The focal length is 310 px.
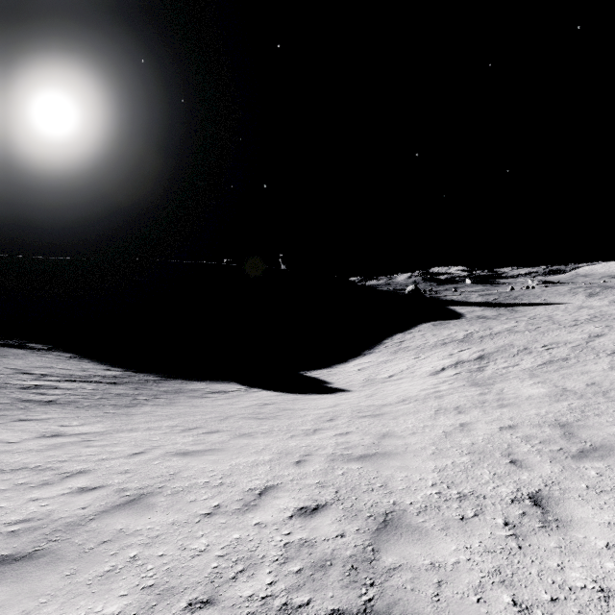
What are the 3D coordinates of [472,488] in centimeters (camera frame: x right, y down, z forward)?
(263, 289, 491)

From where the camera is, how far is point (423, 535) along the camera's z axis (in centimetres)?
389

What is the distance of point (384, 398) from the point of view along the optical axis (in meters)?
13.9

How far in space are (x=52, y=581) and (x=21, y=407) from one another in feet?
42.0

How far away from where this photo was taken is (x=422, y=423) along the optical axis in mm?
9086

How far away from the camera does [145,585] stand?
3.25 m

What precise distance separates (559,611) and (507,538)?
102cm

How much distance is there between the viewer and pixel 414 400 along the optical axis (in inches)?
493

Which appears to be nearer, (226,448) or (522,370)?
(226,448)

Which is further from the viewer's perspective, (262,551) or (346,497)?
(346,497)

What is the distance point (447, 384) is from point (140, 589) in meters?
14.5

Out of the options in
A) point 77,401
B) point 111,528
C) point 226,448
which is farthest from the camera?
point 77,401

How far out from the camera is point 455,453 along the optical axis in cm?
643

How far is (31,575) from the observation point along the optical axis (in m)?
3.47

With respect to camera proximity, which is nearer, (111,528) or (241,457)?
(111,528)

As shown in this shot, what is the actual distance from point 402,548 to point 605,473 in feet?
12.7

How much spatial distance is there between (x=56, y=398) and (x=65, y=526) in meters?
13.2

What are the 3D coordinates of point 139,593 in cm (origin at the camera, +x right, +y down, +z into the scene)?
(-172, 293, 315)

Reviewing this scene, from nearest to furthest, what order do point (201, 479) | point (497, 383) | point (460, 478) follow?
point (460, 478)
point (201, 479)
point (497, 383)

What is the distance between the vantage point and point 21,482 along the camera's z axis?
5.88 metres

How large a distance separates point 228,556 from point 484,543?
3033 mm

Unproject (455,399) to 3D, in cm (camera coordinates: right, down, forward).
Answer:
(551, 341, 1142)

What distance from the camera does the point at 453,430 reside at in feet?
26.1
